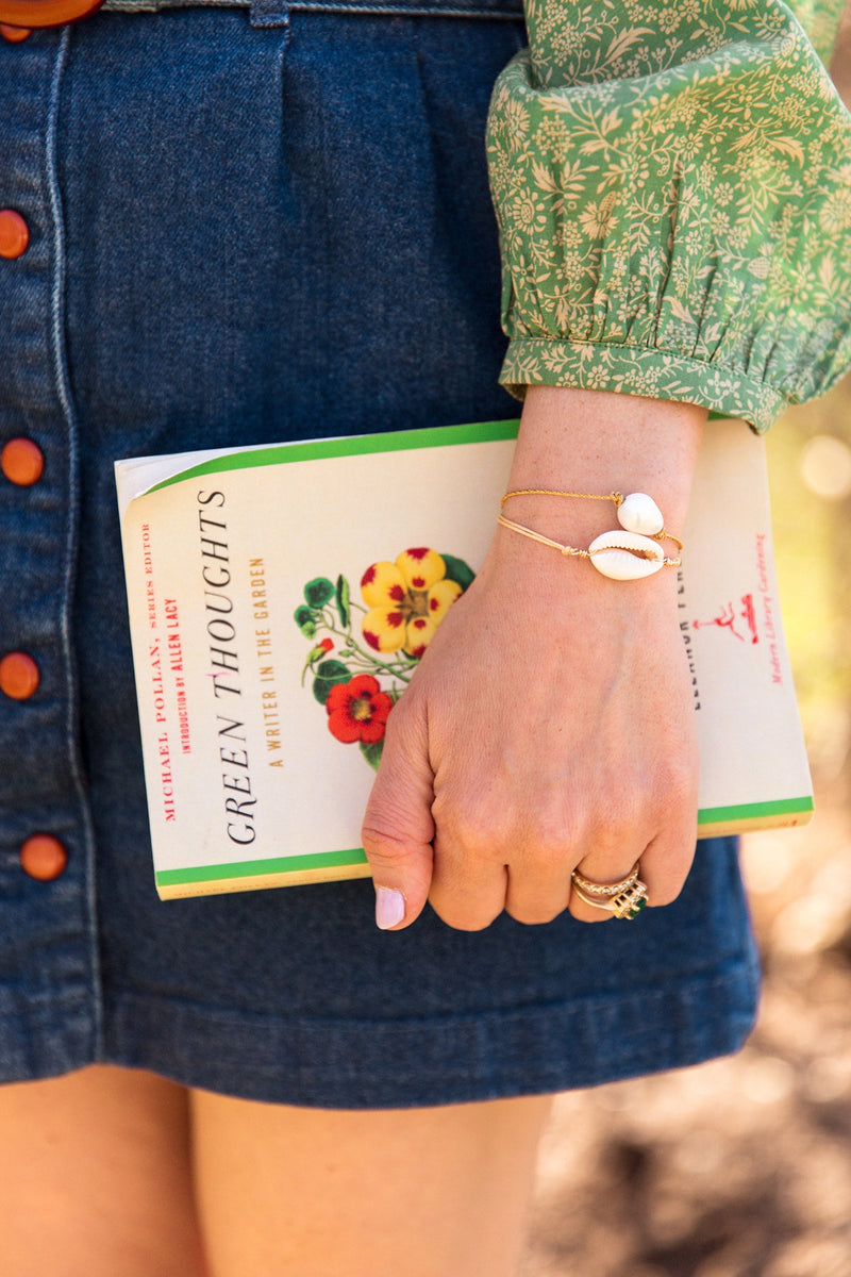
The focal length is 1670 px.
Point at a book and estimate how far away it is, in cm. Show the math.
Position in the image: (340, 662)
Edges: (136, 651), (774, 611)
Size in pixels = √((774 − 136)² + (651 − 611)²) = 639 px
Actual size ≈ 21.0 cm
Depth = focal length × actual size ÷ size in pixels = 1670 × 21.0 ÷ 639 = 54.9 cm
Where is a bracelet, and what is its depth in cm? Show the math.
Position in the image: (615, 544)
Edges: (500, 507), (680, 549)
Size in pixels = √((680 − 500)² + (549 − 507)²) = 185 px
Actual size ≈ 5.5 cm
Depth = focal length × actual size ÷ size in pixels = 1670 × 5.5 ÷ 185 = 49.6 cm
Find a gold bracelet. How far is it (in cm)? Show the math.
Position in the image: (607, 551)
Edges: (497, 521), (679, 566)
Size in pixels = √((679 − 497)² + (566 − 521)²) = 187 px
Actual size ≈ 5.6 cm
Depth = focal length × actual size ÷ size in pixels = 1670 × 5.6 ÷ 187 = 50.0 cm
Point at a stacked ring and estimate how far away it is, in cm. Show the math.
Position in the image: (614, 894)
Edges: (573, 888), (646, 898)
Size in pixels = √((646 − 573)² + (898 − 888)²) = 74 px
Actual size ≈ 2.3 cm
Depth = focal length × actual size ÷ size in pixels = 1670 × 2.3 ÷ 74 = 51.9 cm
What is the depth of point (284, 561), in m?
0.550
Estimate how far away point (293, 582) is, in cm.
55.0
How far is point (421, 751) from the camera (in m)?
0.508
